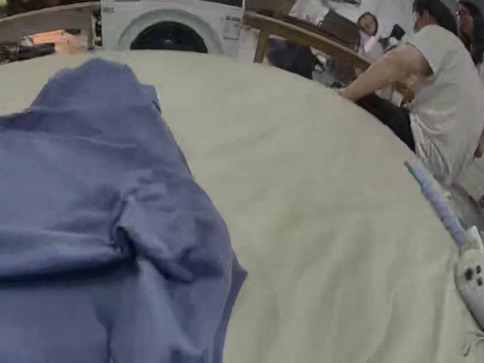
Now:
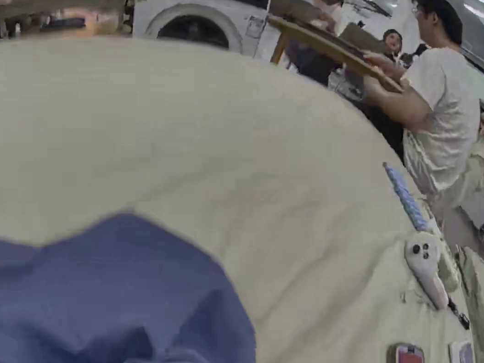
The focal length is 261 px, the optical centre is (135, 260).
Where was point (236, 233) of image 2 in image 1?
[267, 336]
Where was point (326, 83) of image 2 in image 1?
[310, 81]
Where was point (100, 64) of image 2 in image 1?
hidden
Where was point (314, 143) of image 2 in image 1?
[335, 153]
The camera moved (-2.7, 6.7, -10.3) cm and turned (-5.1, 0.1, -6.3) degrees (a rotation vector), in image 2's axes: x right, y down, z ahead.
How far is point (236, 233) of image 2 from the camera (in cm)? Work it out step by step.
In image 1: (267, 336)
Lens distortion: too large to triangulate
Depth by eye: about 24.5 cm
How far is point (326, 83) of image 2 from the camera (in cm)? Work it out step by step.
In image 1: (310, 81)
Lens distortion: too large to triangulate
Depth by eye: about 124.8 cm
